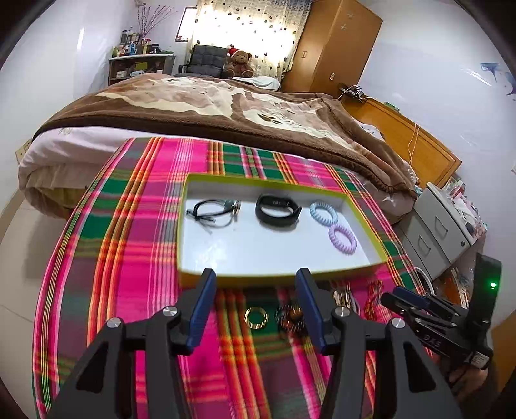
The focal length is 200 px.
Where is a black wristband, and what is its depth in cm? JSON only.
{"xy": [266, 199], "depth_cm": 28.8}
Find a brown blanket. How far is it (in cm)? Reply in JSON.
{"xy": [273, 121], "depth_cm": 87.9}
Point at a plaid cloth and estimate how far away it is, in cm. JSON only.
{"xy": [112, 264], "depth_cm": 16.4}
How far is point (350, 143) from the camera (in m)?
1.020
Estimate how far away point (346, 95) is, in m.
1.608
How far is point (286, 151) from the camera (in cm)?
56.4
